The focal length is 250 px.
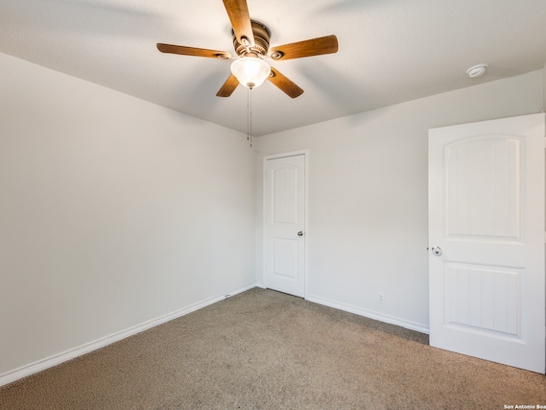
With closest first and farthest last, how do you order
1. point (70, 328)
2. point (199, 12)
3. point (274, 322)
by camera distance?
point (199, 12) < point (70, 328) < point (274, 322)

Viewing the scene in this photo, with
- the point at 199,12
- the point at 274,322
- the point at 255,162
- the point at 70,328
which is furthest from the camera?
the point at 255,162

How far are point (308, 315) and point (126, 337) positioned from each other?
1.93 meters

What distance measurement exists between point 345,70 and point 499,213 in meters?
1.73

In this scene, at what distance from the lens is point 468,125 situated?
211 cm

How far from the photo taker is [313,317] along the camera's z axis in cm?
288

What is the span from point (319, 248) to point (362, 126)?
1.62 meters

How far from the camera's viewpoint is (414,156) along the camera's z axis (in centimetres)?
256

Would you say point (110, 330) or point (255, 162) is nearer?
point (110, 330)

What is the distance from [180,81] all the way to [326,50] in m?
1.44

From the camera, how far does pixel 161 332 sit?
2.59 metres

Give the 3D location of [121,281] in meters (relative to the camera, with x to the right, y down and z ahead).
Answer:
(-1.50, 0.76, 2.50)

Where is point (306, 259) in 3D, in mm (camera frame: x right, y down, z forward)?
(472, 758, 3412)

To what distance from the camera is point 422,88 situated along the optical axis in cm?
232

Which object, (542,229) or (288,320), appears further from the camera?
(288,320)

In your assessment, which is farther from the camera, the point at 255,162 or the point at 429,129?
the point at 255,162

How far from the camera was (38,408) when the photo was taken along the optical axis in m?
1.66

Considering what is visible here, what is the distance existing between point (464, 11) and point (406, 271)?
2.21 m

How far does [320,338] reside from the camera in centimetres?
243

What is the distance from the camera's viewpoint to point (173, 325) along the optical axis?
2751mm

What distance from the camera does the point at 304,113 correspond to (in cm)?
299

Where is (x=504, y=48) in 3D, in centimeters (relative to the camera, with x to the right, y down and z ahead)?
(165, -111, 172)

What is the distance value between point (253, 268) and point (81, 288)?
221cm
